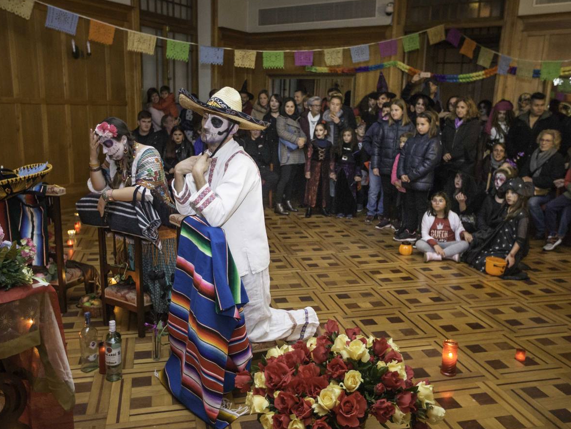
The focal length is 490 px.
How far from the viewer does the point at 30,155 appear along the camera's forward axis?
6.06m

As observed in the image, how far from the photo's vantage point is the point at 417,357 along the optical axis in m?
3.02

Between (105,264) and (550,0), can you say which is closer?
(105,264)

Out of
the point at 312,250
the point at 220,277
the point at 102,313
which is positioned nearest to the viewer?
the point at 220,277

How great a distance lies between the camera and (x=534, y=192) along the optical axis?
5.47 m

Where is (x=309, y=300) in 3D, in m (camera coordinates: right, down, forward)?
(0.19, 0.67, 3.84)

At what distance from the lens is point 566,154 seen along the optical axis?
5.91 meters

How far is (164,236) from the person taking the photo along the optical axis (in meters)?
3.08

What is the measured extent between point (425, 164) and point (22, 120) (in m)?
4.75

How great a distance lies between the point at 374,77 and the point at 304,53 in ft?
4.09

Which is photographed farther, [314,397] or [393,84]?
[393,84]

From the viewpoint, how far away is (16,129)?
584 cm

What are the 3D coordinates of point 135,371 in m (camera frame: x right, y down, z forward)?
(-0.84, 0.88, 2.75)

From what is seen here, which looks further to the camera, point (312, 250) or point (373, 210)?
point (373, 210)

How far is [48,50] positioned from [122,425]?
5.26 meters

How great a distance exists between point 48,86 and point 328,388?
5.93m

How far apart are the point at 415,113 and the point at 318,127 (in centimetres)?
126

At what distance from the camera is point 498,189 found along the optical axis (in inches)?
189

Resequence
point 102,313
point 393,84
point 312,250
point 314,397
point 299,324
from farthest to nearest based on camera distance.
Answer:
point 393,84 → point 312,250 → point 102,313 → point 299,324 → point 314,397

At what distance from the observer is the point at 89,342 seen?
2.80m

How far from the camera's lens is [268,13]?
901 cm

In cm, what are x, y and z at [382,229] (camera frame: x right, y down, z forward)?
(119, 19, 607)

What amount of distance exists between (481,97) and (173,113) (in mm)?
5016
